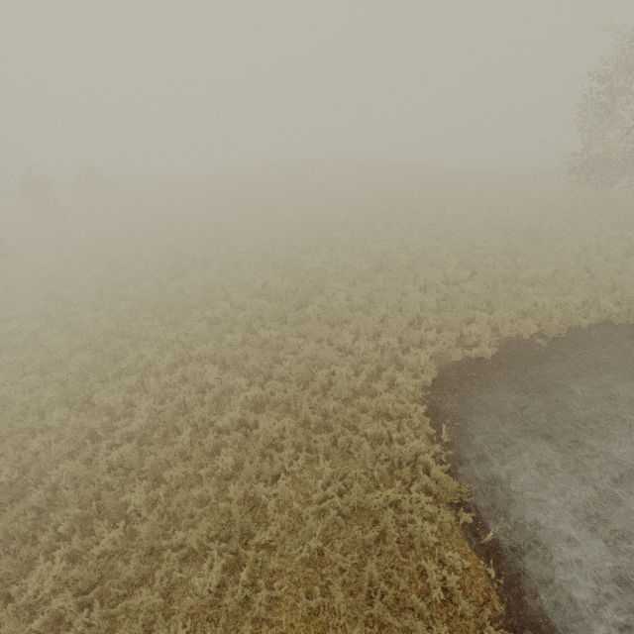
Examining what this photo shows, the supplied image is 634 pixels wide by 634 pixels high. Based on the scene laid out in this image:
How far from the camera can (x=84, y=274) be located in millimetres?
14578

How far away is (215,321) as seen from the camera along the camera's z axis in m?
11.5

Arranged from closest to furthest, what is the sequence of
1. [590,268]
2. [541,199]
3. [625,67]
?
[590,268] → [625,67] → [541,199]

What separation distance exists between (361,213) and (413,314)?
11105 millimetres

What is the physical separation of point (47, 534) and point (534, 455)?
948cm

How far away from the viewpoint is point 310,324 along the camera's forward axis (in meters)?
9.61

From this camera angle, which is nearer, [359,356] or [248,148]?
[359,356]

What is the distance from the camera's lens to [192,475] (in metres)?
6.52

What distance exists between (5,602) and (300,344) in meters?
7.55

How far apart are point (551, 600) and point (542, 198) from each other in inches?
855

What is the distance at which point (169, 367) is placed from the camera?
31.2 ft

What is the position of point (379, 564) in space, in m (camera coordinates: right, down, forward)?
(0.95, 3.72, 4.78)

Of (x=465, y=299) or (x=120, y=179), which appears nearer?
(x=465, y=299)

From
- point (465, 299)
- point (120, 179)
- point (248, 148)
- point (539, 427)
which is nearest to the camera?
point (539, 427)

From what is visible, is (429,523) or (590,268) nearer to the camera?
(429,523)

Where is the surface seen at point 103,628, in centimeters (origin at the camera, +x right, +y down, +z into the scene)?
(-318, 463, 471)

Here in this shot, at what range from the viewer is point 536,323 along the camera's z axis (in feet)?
32.5

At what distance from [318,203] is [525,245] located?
1311 cm

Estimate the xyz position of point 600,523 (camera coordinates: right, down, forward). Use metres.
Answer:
(5.00, 3.64, 5.59)

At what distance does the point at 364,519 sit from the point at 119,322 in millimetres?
9929

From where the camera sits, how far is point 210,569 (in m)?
5.20
